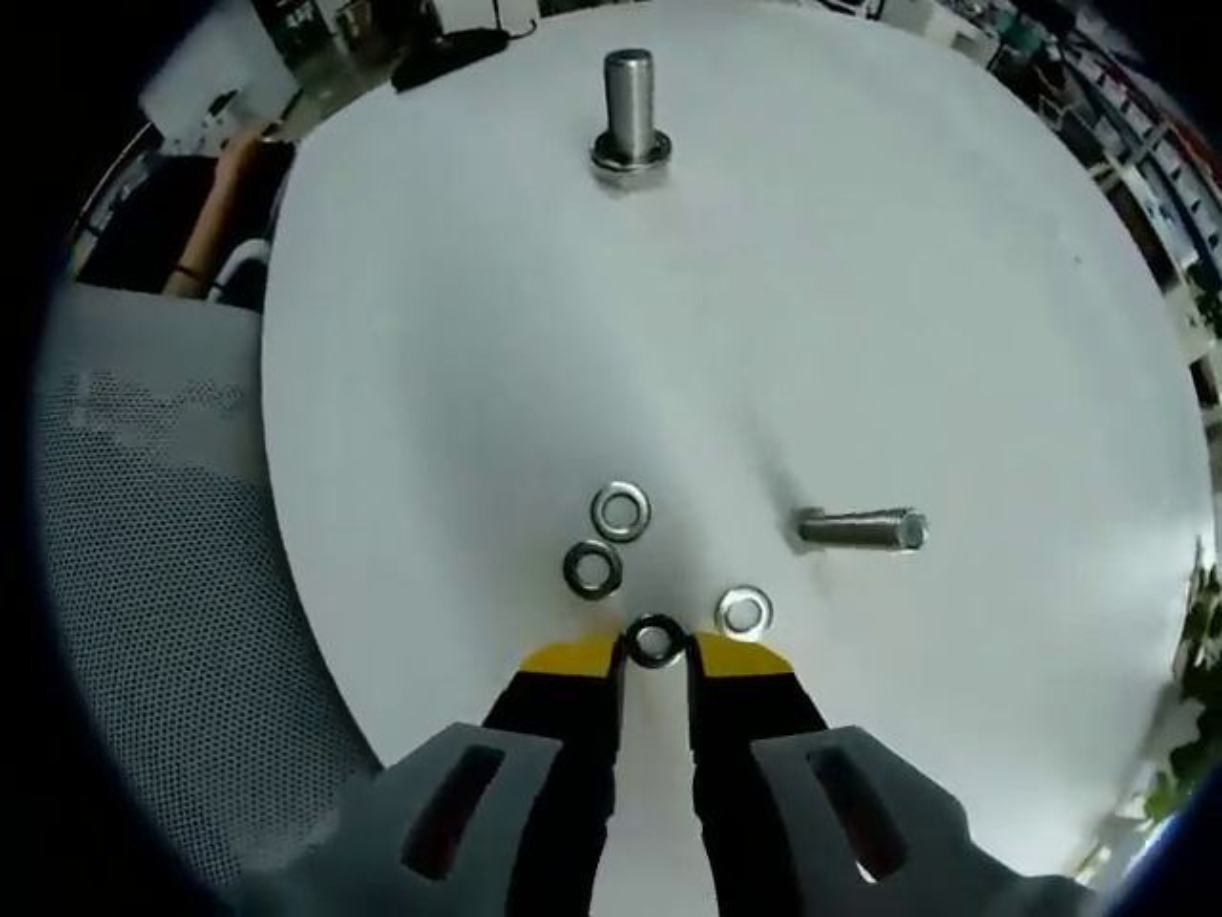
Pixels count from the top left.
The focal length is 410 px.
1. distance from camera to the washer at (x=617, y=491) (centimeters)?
12.6 cm.
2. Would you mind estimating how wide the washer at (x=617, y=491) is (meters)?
0.018 m.
